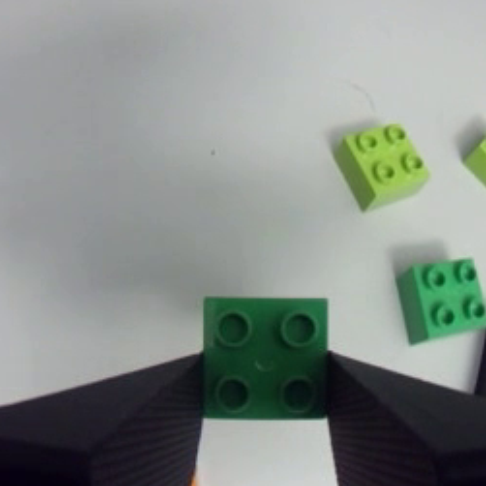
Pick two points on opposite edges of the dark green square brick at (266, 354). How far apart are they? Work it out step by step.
Physical size ≈ 3.1 cm
Opposite edges: (266, 299), (266, 419)
Apparent size = 419 - 299 = 120 px
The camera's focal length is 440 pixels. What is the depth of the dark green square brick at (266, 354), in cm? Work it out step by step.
Depth = focal length × physical size / apparent size = 440 × 3.1 / 120 = 11.4 cm
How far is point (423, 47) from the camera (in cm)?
24.6
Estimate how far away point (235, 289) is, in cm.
18.0
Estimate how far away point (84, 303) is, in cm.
17.0
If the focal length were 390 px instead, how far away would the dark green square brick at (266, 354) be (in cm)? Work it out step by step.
Depth = focal length × physical size / apparent size = 390 × 3.1 / 120 = 10.1 cm
